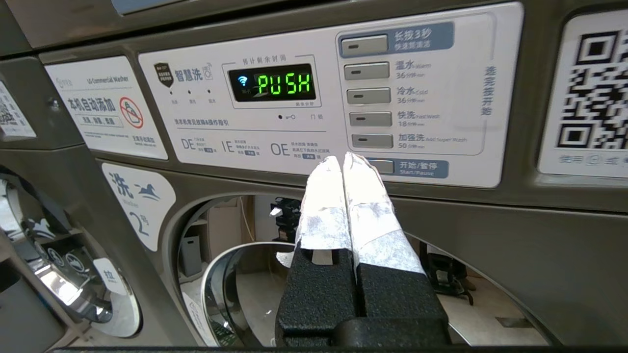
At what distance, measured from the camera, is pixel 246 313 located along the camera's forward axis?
1.880 feet

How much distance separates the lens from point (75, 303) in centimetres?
86.6

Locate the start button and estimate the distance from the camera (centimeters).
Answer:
[385, 166], 24.2 centimeters

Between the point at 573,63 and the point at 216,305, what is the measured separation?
1.796 feet

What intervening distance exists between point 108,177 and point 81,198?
0.152m

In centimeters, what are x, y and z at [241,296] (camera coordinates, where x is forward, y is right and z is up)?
(55.9, -13.3, -21.2)

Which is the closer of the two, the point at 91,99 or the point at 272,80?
the point at 272,80

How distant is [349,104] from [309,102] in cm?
3.2

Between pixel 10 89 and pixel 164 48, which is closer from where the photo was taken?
pixel 164 48

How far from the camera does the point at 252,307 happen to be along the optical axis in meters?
0.572

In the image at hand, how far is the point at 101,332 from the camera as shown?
0.849 m

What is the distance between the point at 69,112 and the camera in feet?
1.343

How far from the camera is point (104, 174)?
17.58 inches

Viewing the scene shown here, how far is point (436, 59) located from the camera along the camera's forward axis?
19.0 cm

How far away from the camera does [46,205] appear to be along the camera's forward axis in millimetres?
626

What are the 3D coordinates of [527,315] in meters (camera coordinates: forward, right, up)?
(0.265, 0.180, -0.118)

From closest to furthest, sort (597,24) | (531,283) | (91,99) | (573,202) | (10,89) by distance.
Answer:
(597,24) < (573,202) < (531,283) < (91,99) < (10,89)

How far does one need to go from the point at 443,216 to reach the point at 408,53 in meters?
0.126
